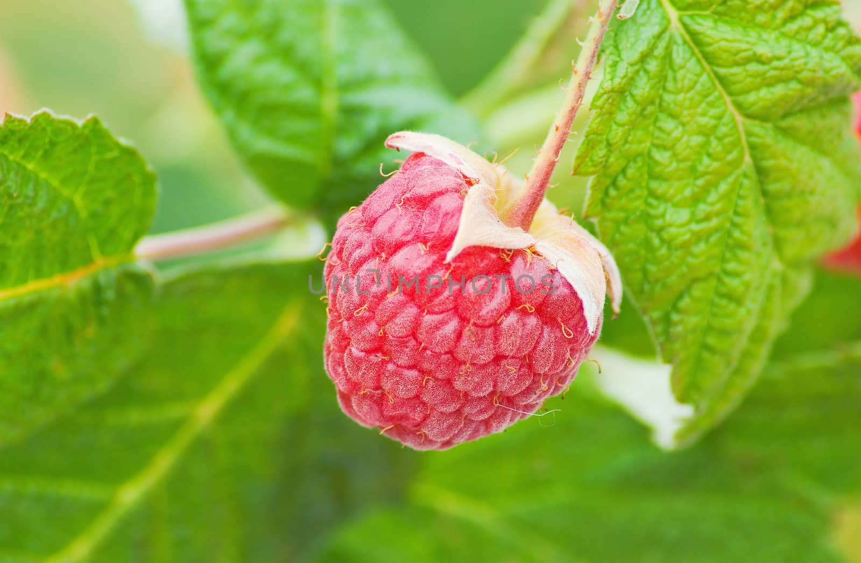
Which is more close to camera, the spot at pixel (x=84, y=221) or the ripe red raspberry near (x=456, y=307)?
1) the spot at pixel (x=84, y=221)
2) the ripe red raspberry near (x=456, y=307)
Answer:
2
how far is it the ripe red raspberry near (x=456, y=307) to the spot at pixel (x=626, y=26)
In cm, please.
Answer:
2.3 cm.
How far back from the lens is the spot at pixel (x=626, y=26)?
1) 1.5 cm
2) 8.6 cm
3) 4.7 cm
4) 2.6 cm
Answer:
2
Please compute the straight-line distance between the spot at pixel (x=84, y=221) and the spot at pixel (x=749, y=122).
1) 8.2 cm
2) 5.4 cm
Answer:
2
What's the distance to the spot at pixel (x=674, y=16) from the camera position?
1) 8.7 cm
2) 58.3 cm
3) 31.0 cm
4) 16.4 cm
Answer:
1
The spot at pixel (x=749, y=122) — depth?
1) 6.4 cm
2) 9.1 cm
3) 12.9 cm
Answer:
2
